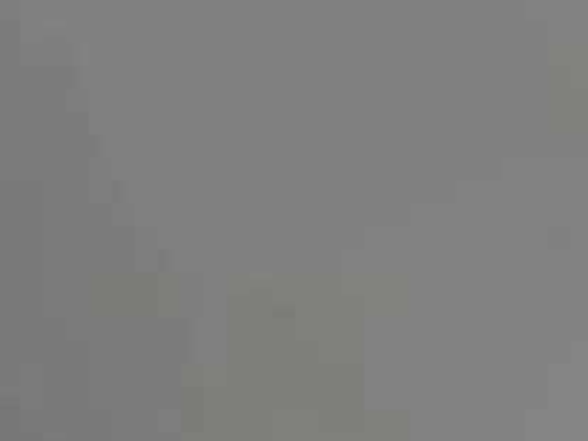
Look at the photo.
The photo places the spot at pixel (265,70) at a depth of 63.2 centimetres.
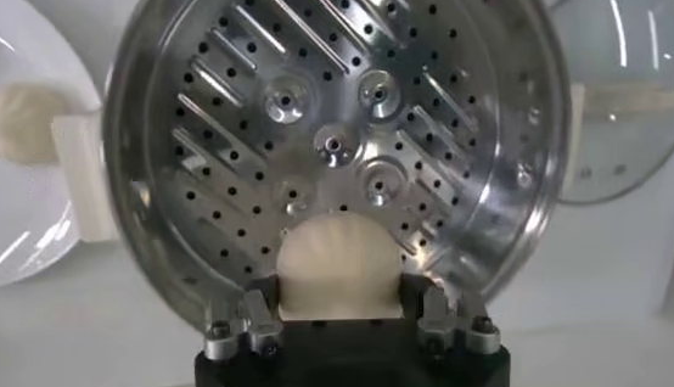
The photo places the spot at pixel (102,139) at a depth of 21.9 centimetres.
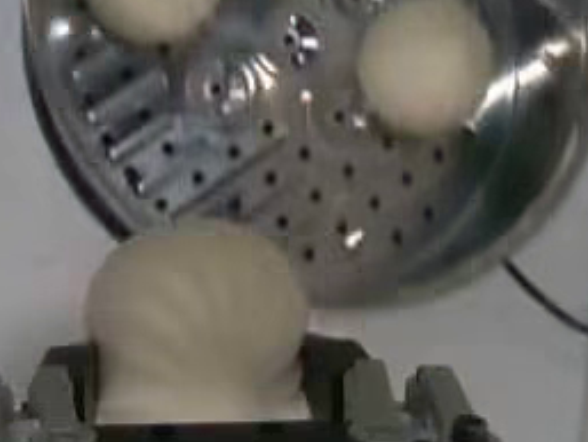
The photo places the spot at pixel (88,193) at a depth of 35.4 centimetres.
